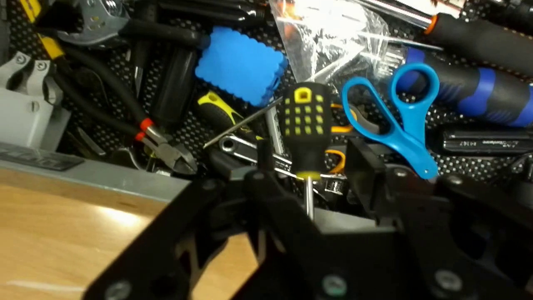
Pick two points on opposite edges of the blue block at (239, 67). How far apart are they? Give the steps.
Real span ≈ 4.7 cm
Endpoints: (227, 92), (254, 39)
Span in pixels = sqrt((254 - 227)^2 + (92 - 39)^2) = 59 px
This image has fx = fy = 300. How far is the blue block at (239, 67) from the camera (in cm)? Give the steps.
Depth = focal length * real span / span in pixels = 300 * 4.7 / 59 = 23.9 cm
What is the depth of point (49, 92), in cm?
26.9
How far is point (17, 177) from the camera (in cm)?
19.8
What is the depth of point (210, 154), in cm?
26.5
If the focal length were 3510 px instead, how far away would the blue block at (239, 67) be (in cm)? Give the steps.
Depth = focal length * real span / span in pixels = 3510 * 4.7 / 59 = 279.6 cm
